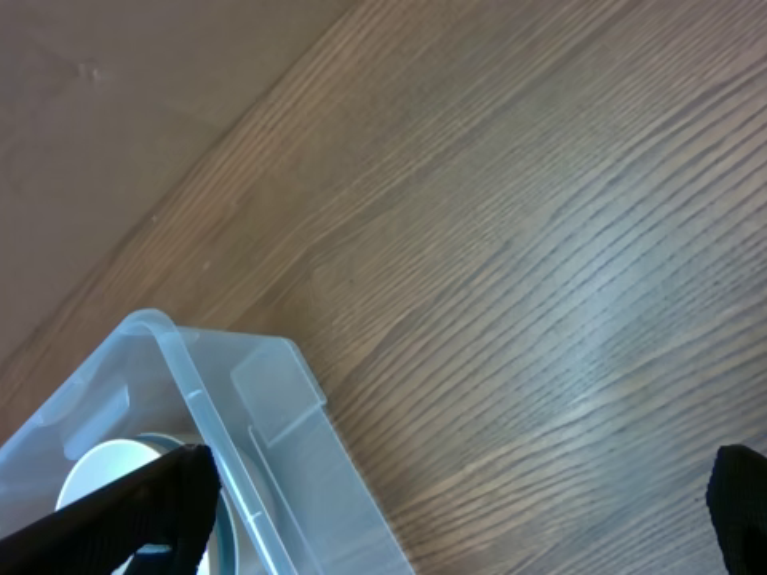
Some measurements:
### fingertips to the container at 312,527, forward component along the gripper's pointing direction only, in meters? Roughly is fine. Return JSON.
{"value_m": 0.23}

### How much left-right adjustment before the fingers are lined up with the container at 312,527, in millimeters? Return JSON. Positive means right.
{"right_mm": -120}

